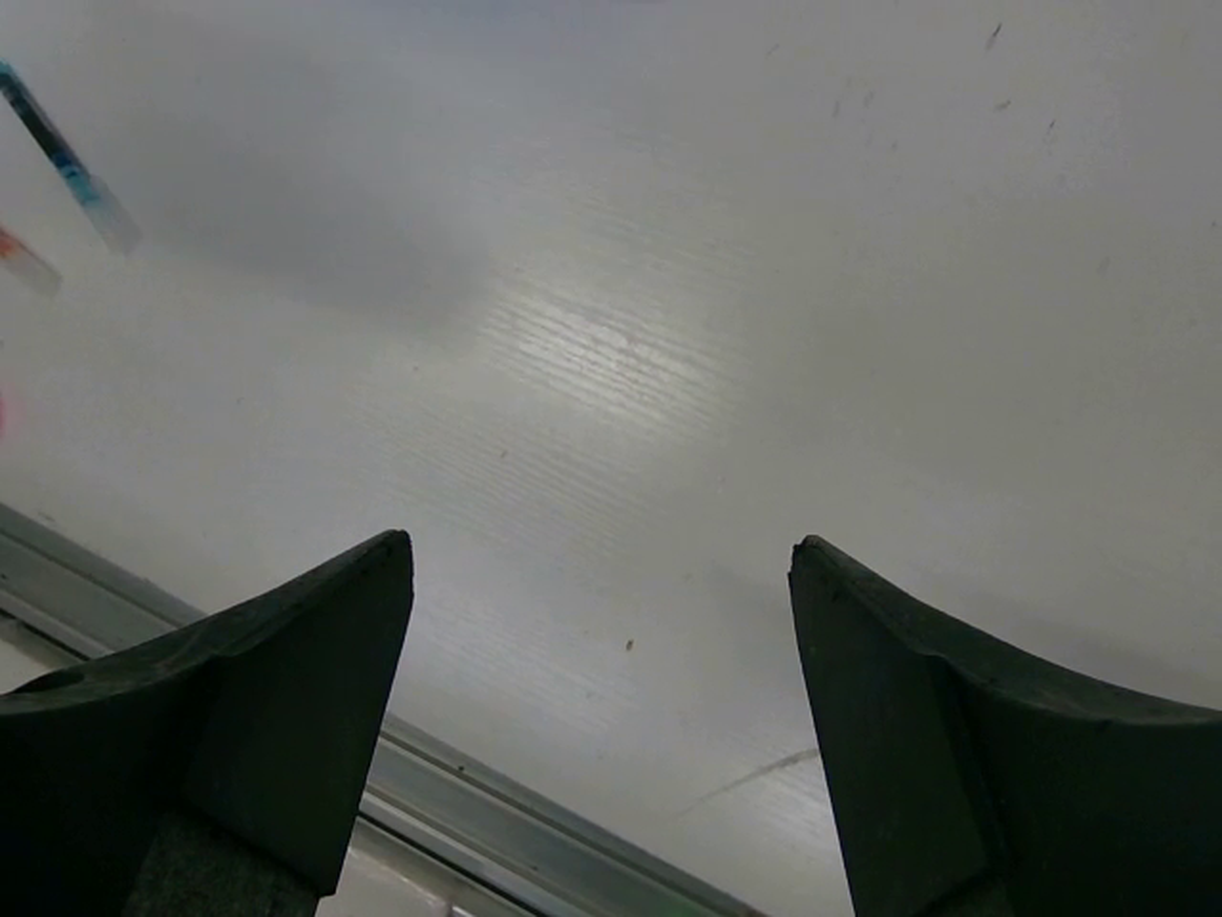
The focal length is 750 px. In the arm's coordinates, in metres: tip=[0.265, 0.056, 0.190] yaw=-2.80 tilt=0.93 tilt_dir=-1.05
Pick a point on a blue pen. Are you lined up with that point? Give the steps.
Blue pen: pixel (90, 191)
Spot straight below the gripper: (713, 514)
Offset right in the picture: about -0.333 m
Offset up in the picture: about 0.170 m
Picture right, in the arm's axes = (cos(yaw), sin(yaw)) = (cos(-2.80), sin(-2.80)) = (-0.942, -0.335)
Picture up, in the arm's axes = (-sin(yaw), cos(yaw)) = (0.335, -0.942)
Move = offset right * picture right + offset up * picture up = -0.333 * (-0.942, -0.335) + 0.170 * (0.335, -0.942) = (0.371, -0.049) m
Goal = tip + move = (0.265, 0.056) + (0.371, -0.049) = (0.636, 0.007) m
Distance to move = sqrt(0.371^2 + (-0.049)^2) = 0.374 m
Lined up (within 0.02 m)? 0.374 >= 0.02, so no
